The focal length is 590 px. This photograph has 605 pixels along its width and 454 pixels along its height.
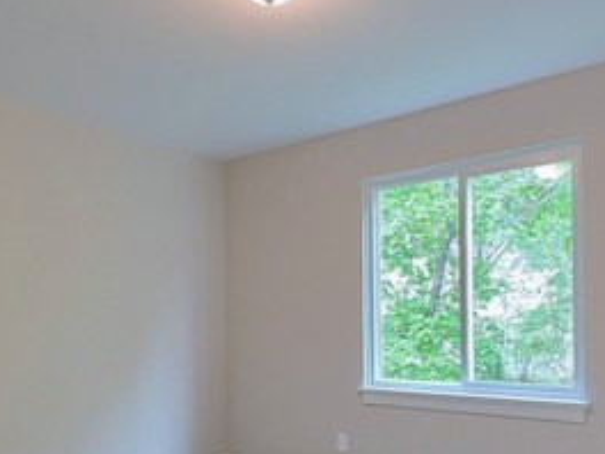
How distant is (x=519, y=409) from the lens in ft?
10.5

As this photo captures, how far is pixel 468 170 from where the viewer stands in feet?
12.3

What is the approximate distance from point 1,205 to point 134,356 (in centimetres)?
129

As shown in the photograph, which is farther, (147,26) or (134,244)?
(134,244)

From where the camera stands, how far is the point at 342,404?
402cm

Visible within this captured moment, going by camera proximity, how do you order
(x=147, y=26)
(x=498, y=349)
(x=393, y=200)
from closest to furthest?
(x=147, y=26) < (x=498, y=349) < (x=393, y=200)

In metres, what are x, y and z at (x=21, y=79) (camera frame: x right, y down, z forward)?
(-1.51, -0.76, 3.43)

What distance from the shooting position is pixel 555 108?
11.0ft

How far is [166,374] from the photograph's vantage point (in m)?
4.29

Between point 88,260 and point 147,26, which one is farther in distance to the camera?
point 88,260

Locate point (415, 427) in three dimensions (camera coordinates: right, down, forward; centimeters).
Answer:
(74, 131, 363)

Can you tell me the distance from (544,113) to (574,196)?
1.63 ft

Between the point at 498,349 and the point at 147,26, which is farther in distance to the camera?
the point at 498,349

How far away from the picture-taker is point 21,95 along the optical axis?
365 centimetres

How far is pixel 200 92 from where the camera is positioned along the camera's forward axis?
11.8 feet

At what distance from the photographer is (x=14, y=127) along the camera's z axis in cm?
372

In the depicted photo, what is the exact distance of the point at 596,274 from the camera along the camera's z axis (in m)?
3.09

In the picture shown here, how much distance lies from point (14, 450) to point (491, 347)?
115 inches

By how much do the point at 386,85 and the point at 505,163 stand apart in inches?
33.3

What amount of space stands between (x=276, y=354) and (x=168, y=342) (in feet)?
2.67

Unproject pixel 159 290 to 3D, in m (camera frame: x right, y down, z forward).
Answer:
(-1.05, 0.50, 4.36)

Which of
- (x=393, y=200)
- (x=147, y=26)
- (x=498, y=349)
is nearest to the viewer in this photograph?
(x=147, y=26)

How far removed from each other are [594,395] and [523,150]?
1438mm
